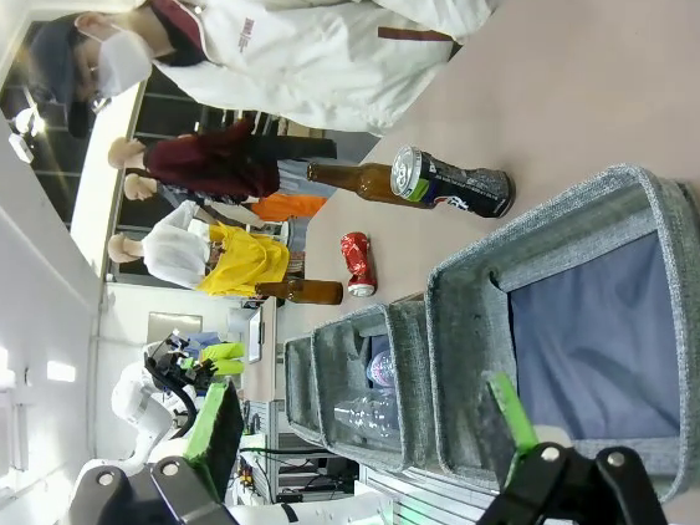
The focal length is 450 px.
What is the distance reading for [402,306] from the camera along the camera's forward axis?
561mm

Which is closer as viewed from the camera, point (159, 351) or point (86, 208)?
point (159, 351)

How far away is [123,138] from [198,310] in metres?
3.943

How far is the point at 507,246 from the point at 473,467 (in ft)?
0.732

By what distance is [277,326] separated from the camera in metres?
2.586

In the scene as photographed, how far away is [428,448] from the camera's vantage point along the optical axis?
20.37 inches

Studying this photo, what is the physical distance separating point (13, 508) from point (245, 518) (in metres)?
2.729

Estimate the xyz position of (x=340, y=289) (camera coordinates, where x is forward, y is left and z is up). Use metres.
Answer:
(1.001, 0.022, -0.059)

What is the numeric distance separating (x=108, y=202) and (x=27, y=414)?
3.081 m

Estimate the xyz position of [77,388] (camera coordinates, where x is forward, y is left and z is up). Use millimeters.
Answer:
(4158, 2943, -1350)

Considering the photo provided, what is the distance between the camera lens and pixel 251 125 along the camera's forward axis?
2.180 m

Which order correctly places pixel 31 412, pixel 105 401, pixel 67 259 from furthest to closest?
pixel 105 401
pixel 67 259
pixel 31 412

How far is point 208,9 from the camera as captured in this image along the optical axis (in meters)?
0.640

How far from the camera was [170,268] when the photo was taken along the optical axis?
256.0 centimetres

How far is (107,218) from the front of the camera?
505.7cm

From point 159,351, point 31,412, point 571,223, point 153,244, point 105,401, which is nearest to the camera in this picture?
point 571,223

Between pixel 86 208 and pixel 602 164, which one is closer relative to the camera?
pixel 602 164

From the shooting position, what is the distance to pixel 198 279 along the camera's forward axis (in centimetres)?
267.0

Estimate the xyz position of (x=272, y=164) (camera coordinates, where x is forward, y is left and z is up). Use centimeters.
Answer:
(226.9, 39.4, 50.1)

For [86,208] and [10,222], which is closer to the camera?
[10,222]

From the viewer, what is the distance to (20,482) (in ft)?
7.842

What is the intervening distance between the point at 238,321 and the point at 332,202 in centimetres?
502.7

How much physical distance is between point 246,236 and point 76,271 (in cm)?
268.7
